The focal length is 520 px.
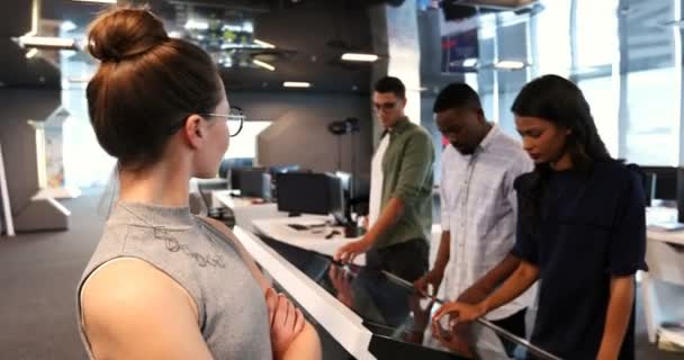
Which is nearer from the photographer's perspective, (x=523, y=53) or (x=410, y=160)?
(x=410, y=160)

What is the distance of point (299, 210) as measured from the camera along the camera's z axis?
449cm

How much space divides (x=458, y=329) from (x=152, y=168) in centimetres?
101

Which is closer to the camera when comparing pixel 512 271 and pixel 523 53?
pixel 512 271

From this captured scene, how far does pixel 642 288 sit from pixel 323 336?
133 inches

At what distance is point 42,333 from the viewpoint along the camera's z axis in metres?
4.09

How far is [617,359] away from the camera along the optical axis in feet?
4.25

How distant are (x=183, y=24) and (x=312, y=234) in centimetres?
303

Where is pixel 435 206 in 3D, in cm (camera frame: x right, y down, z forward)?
(133, 38, 743)

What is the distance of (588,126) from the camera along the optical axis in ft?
4.45

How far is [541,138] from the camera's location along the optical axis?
1.40 meters

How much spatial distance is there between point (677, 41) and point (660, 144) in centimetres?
142

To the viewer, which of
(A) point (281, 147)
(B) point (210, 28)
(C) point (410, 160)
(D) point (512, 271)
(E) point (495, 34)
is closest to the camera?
(D) point (512, 271)

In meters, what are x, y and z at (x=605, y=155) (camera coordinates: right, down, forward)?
(0.68, -0.06, 1.35)

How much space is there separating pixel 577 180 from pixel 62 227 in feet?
31.0

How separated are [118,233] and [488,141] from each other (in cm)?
151

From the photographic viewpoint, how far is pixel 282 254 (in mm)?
2107

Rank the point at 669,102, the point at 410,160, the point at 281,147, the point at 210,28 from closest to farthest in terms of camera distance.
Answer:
the point at 410,160, the point at 210,28, the point at 669,102, the point at 281,147

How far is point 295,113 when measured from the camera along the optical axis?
13.0m

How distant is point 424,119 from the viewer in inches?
348

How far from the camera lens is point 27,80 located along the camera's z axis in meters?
9.62

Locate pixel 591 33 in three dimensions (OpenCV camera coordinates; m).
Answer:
(3.39, -2.00, 7.13)

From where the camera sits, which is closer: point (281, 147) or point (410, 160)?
point (410, 160)
